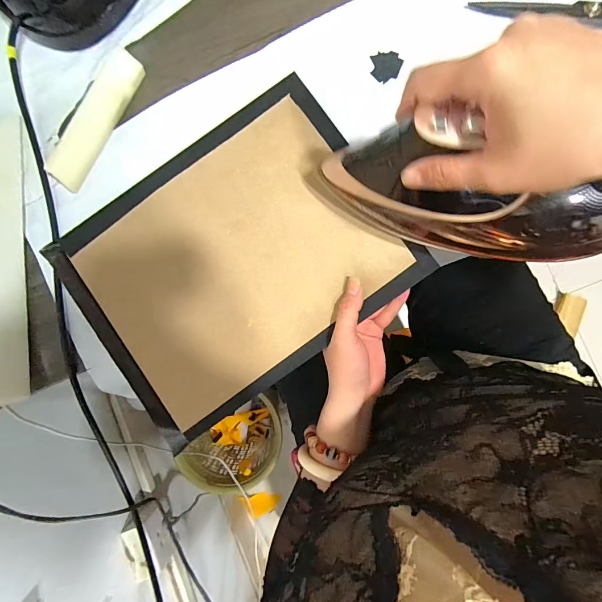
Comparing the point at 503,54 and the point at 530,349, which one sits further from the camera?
the point at 530,349

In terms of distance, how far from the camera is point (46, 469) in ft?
1.62

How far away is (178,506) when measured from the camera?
0.74 m

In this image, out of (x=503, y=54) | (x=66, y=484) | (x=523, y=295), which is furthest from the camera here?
(x=66, y=484)

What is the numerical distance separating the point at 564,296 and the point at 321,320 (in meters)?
1.01

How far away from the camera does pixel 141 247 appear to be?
1.190 feet

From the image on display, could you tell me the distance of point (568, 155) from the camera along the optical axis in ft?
0.54

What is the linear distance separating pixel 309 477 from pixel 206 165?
0.34 metres

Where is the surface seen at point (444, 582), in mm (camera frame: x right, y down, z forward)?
(70, 138, 171)

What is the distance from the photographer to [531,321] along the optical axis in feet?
1.50

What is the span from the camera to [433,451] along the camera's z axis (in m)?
0.24

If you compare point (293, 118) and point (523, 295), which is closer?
point (293, 118)

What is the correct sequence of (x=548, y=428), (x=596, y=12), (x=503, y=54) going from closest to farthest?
(x=503, y=54), (x=548, y=428), (x=596, y=12)

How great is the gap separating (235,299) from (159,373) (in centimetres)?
10.7

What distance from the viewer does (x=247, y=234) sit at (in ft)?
1.16

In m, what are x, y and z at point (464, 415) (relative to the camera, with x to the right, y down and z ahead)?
(0.121, 0.084, 0.257)

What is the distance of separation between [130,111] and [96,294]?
20.3 centimetres

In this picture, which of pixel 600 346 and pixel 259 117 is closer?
pixel 259 117

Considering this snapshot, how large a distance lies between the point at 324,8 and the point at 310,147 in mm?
180

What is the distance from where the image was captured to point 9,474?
17.93 inches

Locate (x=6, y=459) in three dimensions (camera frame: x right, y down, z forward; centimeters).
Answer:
(-38.0, 20.5, 44.9)

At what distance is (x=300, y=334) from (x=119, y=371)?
183mm

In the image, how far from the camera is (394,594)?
18.5 cm
